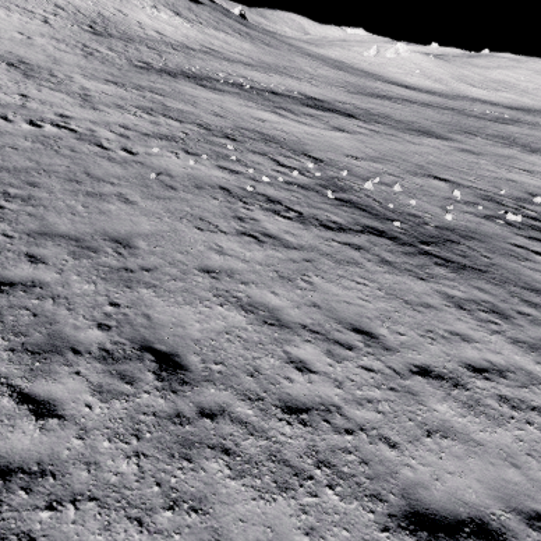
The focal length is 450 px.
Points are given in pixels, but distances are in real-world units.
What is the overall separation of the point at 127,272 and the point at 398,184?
1334 centimetres

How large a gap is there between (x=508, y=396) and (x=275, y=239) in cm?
648

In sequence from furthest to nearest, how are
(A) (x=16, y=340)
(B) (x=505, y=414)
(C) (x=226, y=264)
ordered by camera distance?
(C) (x=226, y=264) → (B) (x=505, y=414) → (A) (x=16, y=340)

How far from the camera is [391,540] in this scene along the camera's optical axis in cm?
552

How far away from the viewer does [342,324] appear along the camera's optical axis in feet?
30.6

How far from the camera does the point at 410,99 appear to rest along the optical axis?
52.1 m

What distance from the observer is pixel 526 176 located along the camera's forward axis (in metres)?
27.3

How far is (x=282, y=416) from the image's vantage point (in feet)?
22.4

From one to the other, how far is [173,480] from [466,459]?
4.37 m

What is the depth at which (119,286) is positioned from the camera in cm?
879

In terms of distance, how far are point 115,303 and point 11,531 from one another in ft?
14.1

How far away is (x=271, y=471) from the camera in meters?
5.93

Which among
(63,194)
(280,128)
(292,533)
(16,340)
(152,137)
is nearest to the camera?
(292,533)

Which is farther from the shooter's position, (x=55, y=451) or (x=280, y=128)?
(x=280, y=128)

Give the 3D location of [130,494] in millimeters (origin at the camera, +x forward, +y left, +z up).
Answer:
(5203, 1657, -2618)

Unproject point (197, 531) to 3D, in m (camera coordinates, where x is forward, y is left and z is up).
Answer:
(5.02, 0.83, -2.92)

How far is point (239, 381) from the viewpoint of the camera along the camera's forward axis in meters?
7.25

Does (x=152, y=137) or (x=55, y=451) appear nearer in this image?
(x=55, y=451)

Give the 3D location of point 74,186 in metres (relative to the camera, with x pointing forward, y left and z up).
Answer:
(12.51, 5.68, 2.44)

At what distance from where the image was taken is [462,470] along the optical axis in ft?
22.1

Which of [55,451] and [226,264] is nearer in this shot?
[55,451]

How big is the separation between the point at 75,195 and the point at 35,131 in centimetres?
587

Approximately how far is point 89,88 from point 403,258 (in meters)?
19.5
